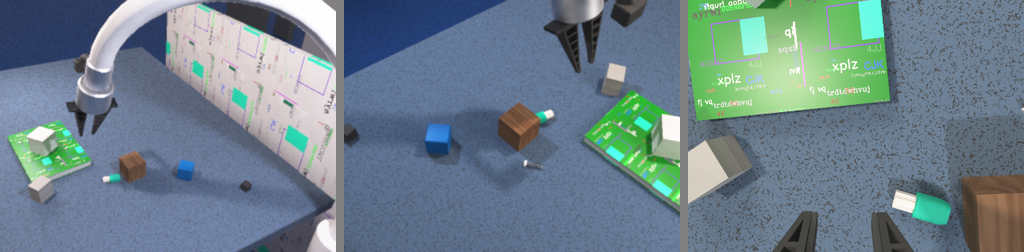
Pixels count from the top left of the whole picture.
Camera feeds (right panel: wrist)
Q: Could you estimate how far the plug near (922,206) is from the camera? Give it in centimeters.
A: About 24.0 centimeters.
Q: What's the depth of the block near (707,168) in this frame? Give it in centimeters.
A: About 22.8 centimeters.
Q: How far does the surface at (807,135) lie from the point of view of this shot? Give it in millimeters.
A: About 260 millimeters.
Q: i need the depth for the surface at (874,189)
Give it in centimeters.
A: About 25.8 centimeters.
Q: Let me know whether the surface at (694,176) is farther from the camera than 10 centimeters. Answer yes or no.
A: Yes.
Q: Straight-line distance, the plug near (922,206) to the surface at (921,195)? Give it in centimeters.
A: About 0.9 centimeters.
